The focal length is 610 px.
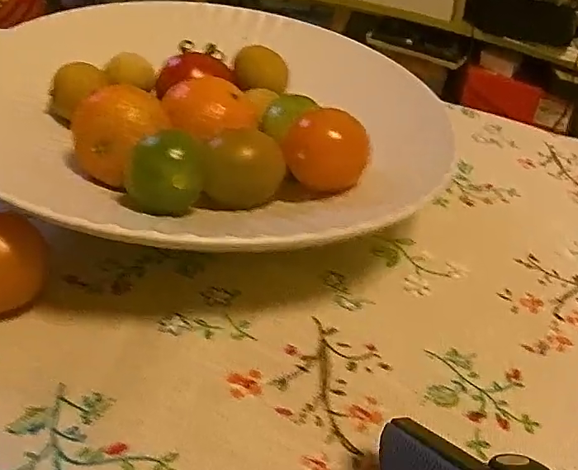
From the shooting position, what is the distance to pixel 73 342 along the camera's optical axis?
0.572ft

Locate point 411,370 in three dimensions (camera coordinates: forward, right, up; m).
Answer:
(0.184, 0.039, -0.041)

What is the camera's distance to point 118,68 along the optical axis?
0.252 metres

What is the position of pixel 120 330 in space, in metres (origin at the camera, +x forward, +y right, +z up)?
(0.179, -0.051, -0.029)

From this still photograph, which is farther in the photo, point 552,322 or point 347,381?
point 552,322

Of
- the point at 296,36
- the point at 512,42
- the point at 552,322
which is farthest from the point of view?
the point at 512,42

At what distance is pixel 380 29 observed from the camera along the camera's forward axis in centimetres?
109.8

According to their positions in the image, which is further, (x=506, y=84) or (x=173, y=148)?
(x=506, y=84)

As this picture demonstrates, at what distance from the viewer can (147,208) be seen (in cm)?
19.0

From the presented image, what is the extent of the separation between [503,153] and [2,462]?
10.88 inches

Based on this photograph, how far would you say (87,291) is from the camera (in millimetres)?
192

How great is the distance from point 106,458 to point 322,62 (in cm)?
22.1

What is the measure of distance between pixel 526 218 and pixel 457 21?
864 mm

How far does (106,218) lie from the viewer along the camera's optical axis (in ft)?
0.543

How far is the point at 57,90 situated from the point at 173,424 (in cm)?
15.0

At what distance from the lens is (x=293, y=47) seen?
0.307 meters

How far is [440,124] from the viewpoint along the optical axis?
247mm

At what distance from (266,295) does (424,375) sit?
0.057 metres

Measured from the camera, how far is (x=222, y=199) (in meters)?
0.208

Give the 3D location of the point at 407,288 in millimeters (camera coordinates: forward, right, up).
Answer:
(217, 43, -18)

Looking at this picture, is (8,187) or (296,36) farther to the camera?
(296,36)

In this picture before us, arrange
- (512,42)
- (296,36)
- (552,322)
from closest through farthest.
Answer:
1. (552,322)
2. (296,36)
3. (512,42)

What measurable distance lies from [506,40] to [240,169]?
3.159 feet
